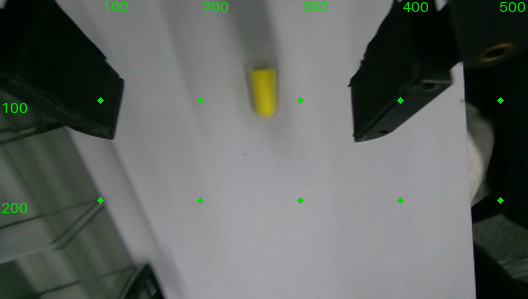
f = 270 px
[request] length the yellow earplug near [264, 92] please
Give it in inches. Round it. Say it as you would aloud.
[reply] one inch
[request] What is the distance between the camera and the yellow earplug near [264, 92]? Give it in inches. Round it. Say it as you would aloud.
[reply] five inches
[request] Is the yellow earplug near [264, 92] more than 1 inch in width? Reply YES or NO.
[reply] NO
